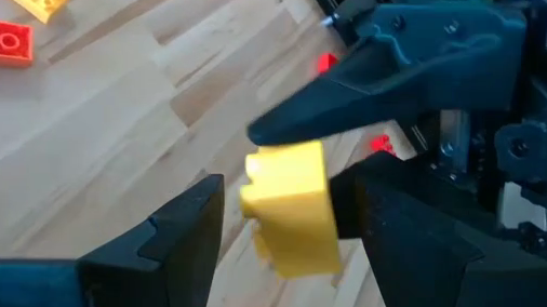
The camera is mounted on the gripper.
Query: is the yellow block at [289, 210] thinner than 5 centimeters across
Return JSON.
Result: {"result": true}
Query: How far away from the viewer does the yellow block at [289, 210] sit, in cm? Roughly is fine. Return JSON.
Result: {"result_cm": 9}
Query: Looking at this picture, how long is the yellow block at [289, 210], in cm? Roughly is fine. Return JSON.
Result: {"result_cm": 4}
